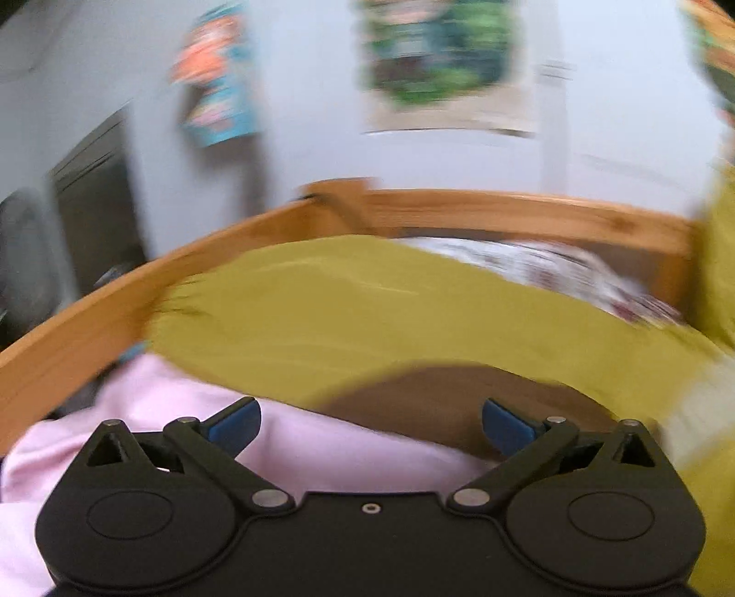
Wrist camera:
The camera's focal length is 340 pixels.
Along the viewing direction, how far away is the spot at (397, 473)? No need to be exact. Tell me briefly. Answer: That's 17 cm.
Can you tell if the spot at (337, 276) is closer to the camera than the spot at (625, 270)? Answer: yes
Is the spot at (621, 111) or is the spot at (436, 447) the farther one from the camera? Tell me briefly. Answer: The more distant is the spot at (621, 111).
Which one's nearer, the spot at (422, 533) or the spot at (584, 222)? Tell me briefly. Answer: The spot at (422, 533), I think.
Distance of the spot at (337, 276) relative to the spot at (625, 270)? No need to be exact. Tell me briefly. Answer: Close to 44 cm.
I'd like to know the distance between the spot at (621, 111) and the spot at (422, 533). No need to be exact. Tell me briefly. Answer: 58 cm
